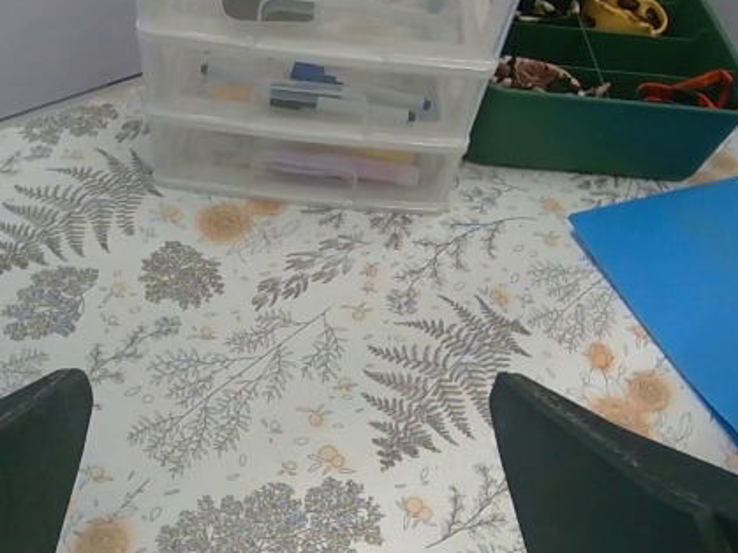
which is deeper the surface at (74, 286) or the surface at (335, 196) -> the surface at (335, 196)
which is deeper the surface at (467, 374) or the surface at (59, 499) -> the surface at (467, 374)
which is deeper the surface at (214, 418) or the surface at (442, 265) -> the surface at (442, 265)
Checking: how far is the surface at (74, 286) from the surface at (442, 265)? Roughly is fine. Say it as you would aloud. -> twenty-seven centimetres
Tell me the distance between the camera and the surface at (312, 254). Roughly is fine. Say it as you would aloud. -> fifty-two centimetres
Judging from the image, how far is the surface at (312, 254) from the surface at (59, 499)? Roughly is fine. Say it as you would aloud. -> forty centimetres
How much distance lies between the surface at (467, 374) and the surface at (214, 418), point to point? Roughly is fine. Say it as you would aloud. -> seventeen centimetres
